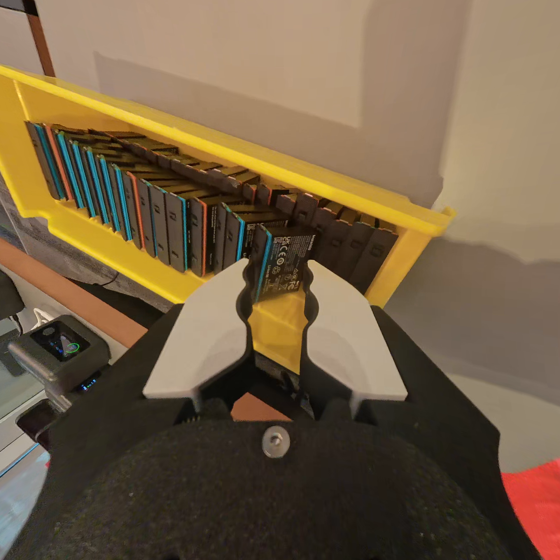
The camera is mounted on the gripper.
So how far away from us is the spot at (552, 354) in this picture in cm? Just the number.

17.0

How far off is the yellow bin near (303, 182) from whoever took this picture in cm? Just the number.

8.6

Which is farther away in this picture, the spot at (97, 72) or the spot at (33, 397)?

spot at (33, 397)

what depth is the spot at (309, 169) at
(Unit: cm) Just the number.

13.6

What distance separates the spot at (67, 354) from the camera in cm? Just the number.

26.3

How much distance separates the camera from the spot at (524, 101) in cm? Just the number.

12.1

